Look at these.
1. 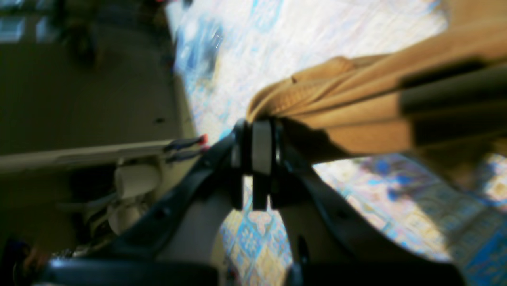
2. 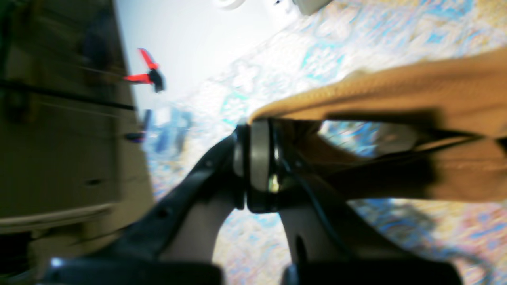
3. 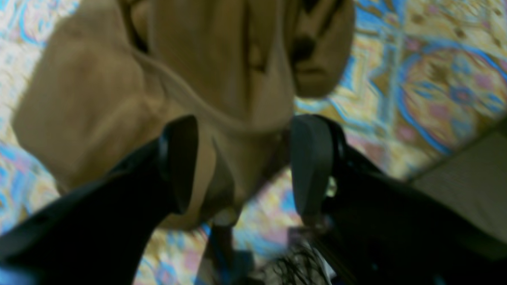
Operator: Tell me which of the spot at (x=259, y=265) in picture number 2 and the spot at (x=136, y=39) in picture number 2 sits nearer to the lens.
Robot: The spot at (x=259, y=265) in picture number 2.
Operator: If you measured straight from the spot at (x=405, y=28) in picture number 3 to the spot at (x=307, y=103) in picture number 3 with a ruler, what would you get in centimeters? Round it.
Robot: 10 cm.
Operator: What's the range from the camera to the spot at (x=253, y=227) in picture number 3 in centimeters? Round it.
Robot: 16 cm.
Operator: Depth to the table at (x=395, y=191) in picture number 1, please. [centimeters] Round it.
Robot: 33 cm.
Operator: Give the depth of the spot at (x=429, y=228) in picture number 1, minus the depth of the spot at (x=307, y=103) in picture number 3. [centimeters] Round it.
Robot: 13 cm.
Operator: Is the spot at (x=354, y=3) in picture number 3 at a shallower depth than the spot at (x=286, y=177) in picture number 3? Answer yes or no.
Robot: No.
